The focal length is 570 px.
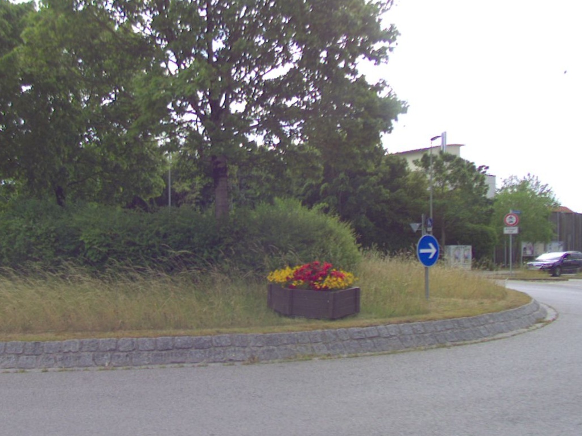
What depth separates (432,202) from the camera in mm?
38685

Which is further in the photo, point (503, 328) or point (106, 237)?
point (106, 237)

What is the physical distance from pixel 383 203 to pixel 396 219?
2396 mm

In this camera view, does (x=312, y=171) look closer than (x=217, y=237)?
No

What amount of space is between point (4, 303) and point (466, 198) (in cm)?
4112

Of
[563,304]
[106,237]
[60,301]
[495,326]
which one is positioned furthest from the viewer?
[563,304]

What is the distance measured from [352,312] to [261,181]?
6922 mm

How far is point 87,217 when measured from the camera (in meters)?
10.6

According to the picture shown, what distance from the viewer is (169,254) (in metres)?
10.6

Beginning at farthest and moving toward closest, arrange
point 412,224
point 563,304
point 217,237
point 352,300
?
1. point 412,224
2. point 563,304
3. point 217,237
4. point 352,300

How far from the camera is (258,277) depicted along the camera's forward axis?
1050 cm

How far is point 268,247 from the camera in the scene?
11.5 m

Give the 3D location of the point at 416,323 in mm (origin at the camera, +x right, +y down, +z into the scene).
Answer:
(1638, 1391, 8037)

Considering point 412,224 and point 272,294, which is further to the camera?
point 412,224

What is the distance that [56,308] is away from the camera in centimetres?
698

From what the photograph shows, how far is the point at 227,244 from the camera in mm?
10957

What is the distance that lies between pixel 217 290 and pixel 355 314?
2611mm

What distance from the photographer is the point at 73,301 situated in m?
7.16

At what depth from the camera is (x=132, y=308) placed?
710cm

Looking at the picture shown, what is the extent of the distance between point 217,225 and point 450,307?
435 cm

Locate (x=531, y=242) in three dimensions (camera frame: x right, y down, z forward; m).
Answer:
(17.30, 1.84, 45.90)

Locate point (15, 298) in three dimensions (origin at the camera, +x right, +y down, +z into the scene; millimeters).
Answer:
(-3607, 1016, 6930)

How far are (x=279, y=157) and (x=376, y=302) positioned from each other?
6.12m
